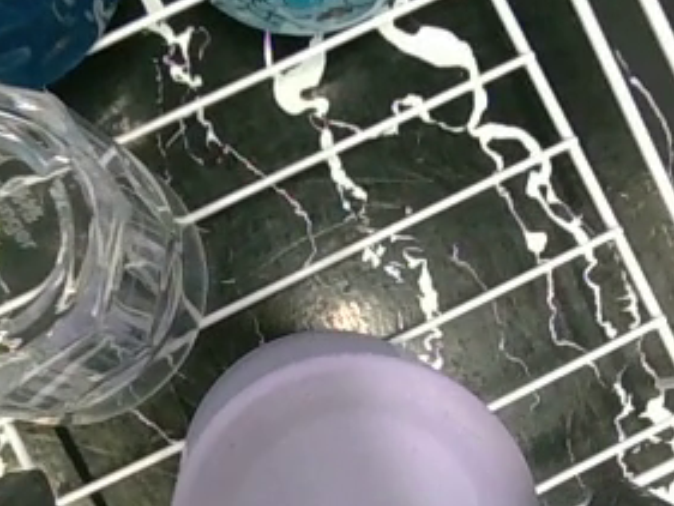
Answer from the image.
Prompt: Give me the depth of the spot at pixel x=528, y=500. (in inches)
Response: The spot at pixel x=528, y=500 lies at roughly 5.8 inches from the camera.

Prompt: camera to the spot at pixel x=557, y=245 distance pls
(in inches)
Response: Looking through the camera, the spot at pixel x=557, y=245 is about 12.2 inches away.

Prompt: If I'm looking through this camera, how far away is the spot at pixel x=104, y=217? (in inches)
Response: The camera depth at the spot at pixel x=104, y=217 is 7.6 inches.

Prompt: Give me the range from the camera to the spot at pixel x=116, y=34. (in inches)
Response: The range from the camera to the spot at pixel x=116, y=34 is 12.1 inches.

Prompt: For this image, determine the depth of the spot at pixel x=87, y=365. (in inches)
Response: From the viewpoint of this photo, the spot at pixel x=87, y=365 is 8.2 inches away.

